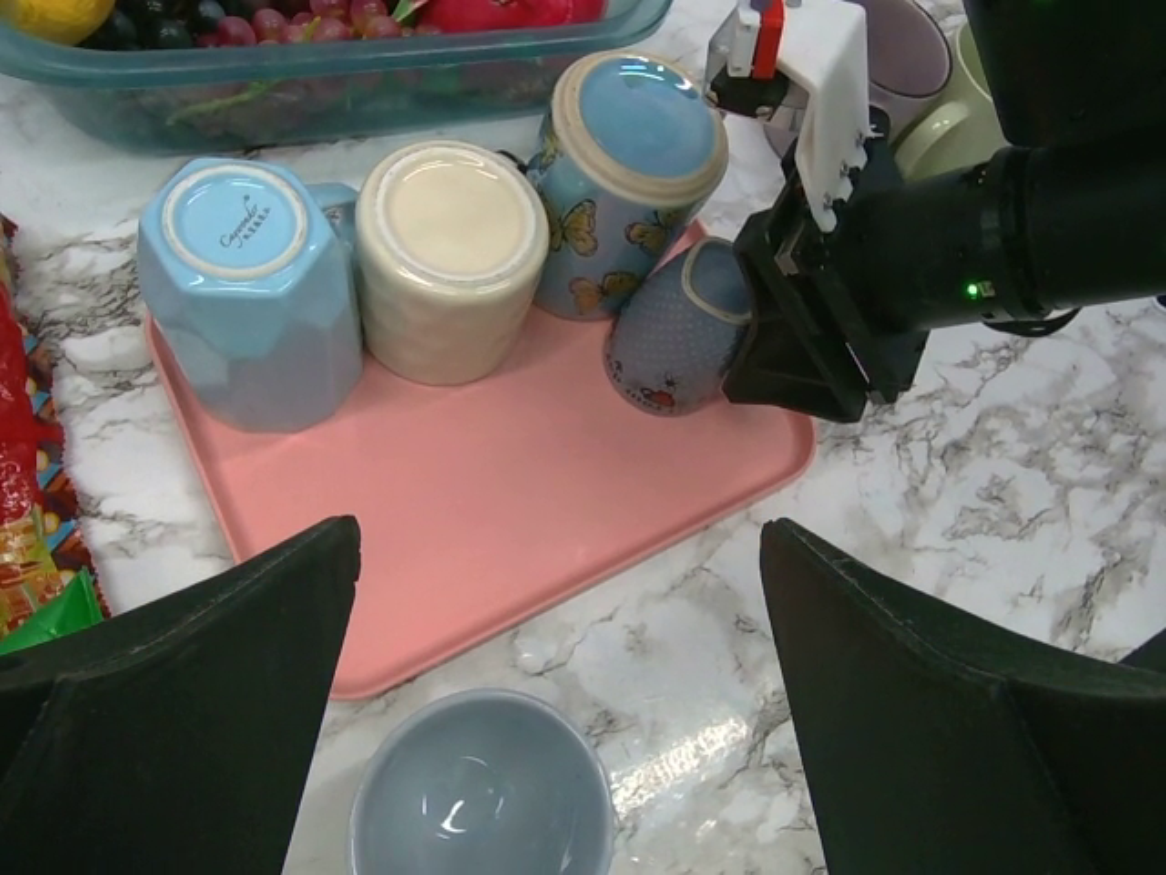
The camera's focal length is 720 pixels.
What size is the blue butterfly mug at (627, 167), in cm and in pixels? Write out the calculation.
Actual size ≈ 13.2 cm
Edge pixels: (577, 318), (663, 60)
Size in pixels = √((663 − 577)² + (318 − 60)²) = 272 px
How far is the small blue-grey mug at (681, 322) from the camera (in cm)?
38.5
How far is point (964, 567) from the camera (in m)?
0.425
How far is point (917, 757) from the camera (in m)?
0.080
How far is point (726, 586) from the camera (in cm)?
38.1
